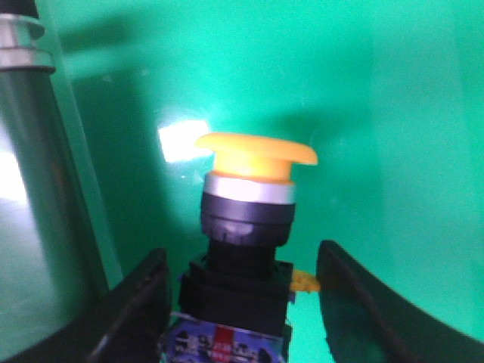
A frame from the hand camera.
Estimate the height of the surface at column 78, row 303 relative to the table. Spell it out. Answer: Six centimetres.
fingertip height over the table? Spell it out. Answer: Six centimetres.
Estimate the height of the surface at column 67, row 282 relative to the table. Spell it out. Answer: Six centimetres.
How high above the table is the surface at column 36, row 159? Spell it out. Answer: Six centimetres.
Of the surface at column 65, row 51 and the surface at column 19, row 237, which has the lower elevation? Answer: The surface at column 65, row 51.
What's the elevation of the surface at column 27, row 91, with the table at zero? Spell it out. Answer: Six centimetres.
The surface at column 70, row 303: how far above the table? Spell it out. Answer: Six centimetres.
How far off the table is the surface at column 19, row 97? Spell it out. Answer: Six centimetres.
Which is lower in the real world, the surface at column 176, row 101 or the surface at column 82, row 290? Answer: The surface at column 176, row 101.
